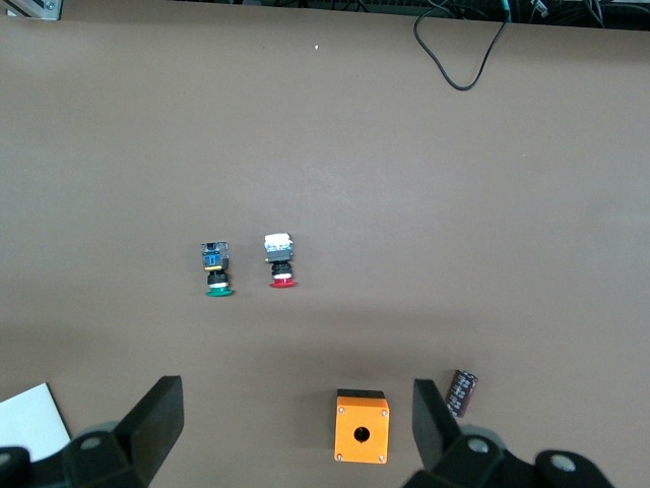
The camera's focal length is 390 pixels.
- hand lateral shift for the red button @ (279, 259): 5 centimeters to the left
- forward reach from the jaw tips to the red button @ (279, 259): 41 centimeters
